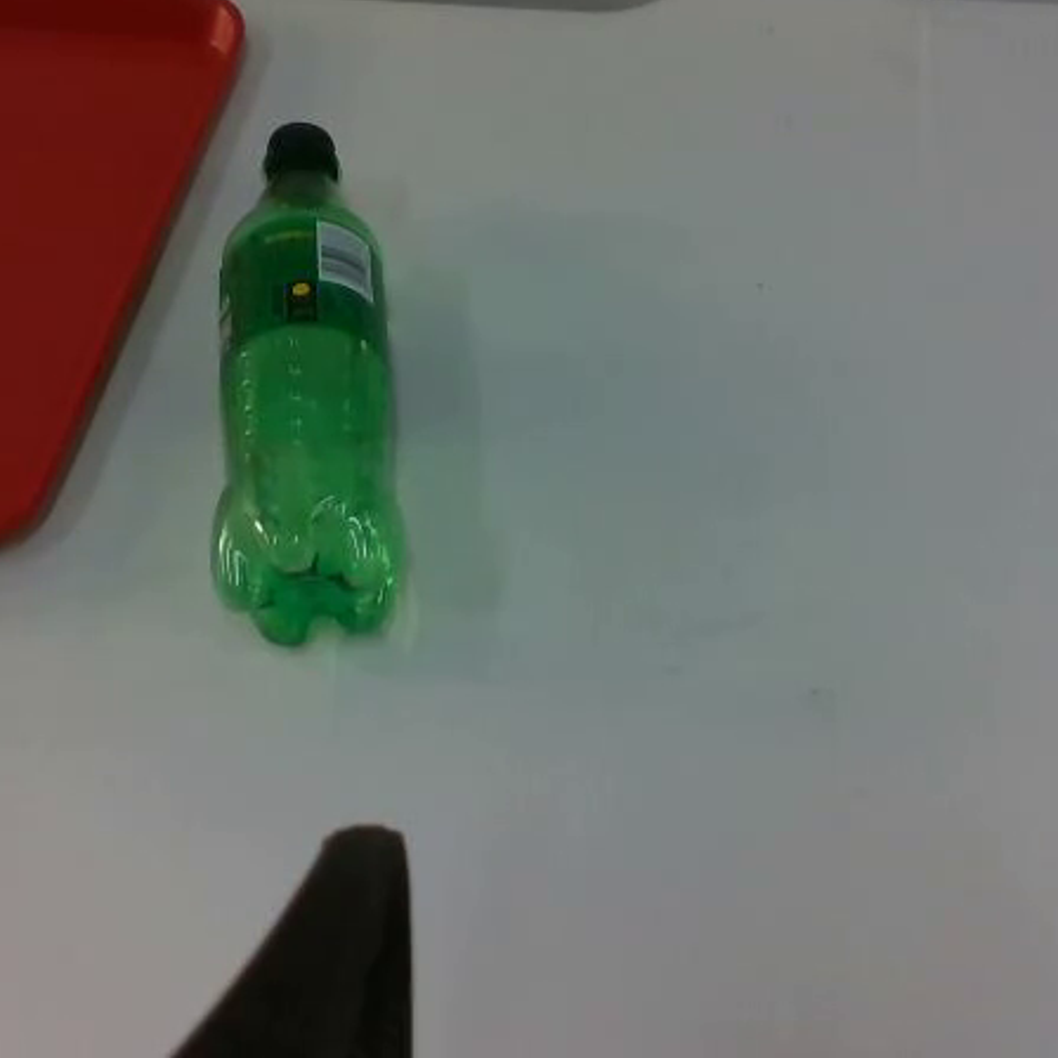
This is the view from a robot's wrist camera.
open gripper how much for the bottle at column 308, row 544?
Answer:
5.8 cm
